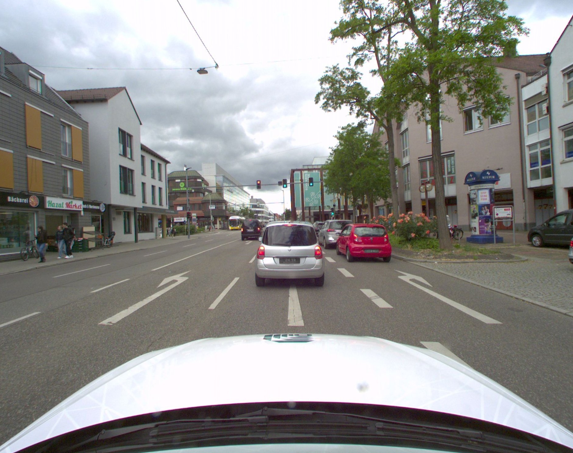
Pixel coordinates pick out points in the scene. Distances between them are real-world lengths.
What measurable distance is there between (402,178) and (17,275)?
3179 centimetres

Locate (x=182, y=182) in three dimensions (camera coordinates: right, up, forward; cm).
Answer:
(-2765, 1147, 7816)

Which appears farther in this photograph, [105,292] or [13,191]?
[13,191]

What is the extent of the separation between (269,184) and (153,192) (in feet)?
48.8

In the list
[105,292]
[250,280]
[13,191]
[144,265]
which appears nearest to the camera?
[105,292]

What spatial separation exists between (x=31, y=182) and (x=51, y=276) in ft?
31.0

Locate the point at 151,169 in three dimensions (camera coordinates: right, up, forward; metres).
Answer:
(-16.99, 7.14, 37.12)

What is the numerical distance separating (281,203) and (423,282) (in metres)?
58.4

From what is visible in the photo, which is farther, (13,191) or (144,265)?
(13,191)

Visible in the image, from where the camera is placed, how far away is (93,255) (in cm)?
1695

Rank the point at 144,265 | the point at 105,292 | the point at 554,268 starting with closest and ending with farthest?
the point at 105,292 < the point at 554,268 < the point at 144,265

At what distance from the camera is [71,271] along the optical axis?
10.8 meters

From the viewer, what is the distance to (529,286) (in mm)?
6779

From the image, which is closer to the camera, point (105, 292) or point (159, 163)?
point (105, 292)

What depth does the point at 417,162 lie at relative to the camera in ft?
96.0

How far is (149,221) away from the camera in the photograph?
120 ft

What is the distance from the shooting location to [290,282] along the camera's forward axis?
7177 mm

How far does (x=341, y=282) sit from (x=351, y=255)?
12.8 ft

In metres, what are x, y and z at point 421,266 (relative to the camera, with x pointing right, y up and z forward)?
(4.53, -1.33, 10.07)

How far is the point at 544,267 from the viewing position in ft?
29.6

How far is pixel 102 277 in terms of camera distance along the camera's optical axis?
8.70m

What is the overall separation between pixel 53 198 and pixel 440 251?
20865 millimetres

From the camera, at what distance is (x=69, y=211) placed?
18616 mm
